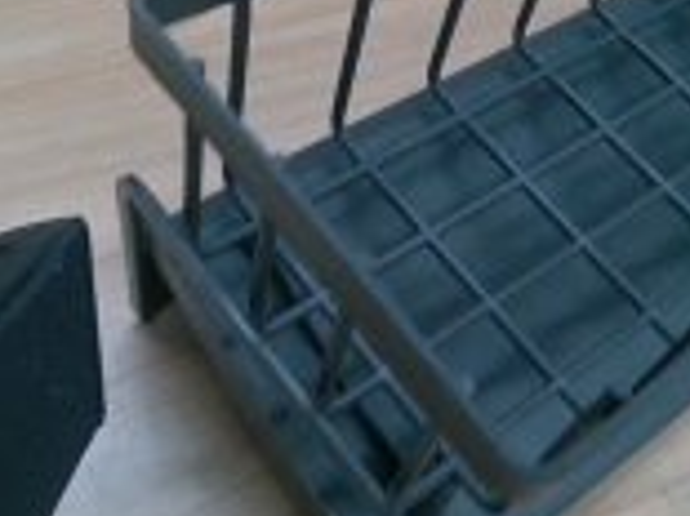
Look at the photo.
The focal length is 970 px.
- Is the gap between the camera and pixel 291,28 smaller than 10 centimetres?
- nope
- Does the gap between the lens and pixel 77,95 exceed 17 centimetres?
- yep
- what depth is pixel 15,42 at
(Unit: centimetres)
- 26.4 centimetres
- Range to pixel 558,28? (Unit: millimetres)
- 271 millimetres
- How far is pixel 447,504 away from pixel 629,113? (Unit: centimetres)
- 11.4 centimetres
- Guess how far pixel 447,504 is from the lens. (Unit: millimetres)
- 191 millimetres
